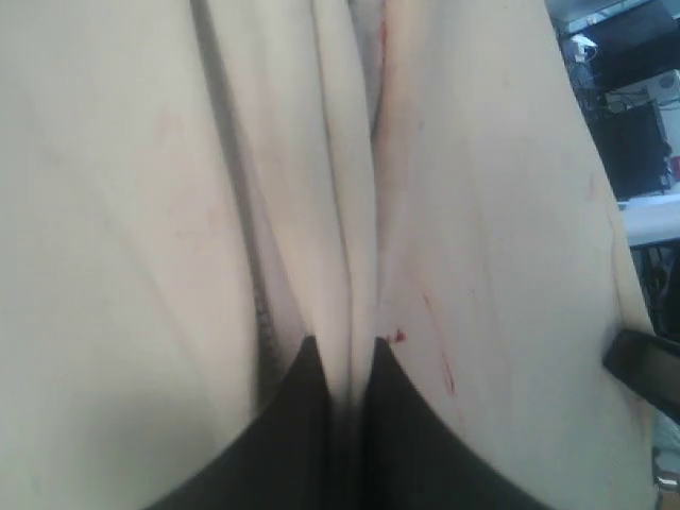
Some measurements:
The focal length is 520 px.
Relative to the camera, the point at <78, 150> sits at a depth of 11.1 cm.
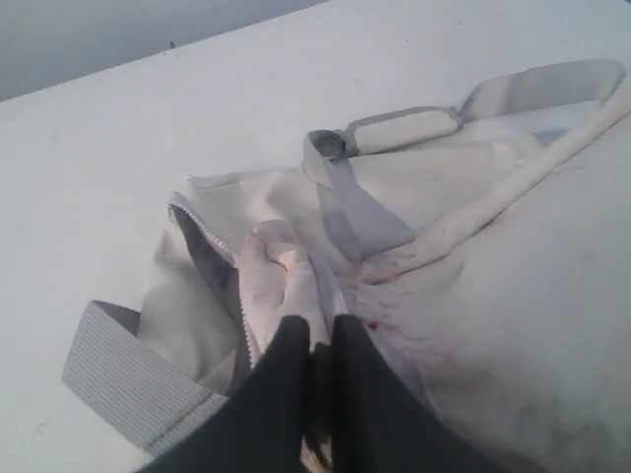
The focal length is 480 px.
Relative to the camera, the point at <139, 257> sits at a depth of 39.7 cm.
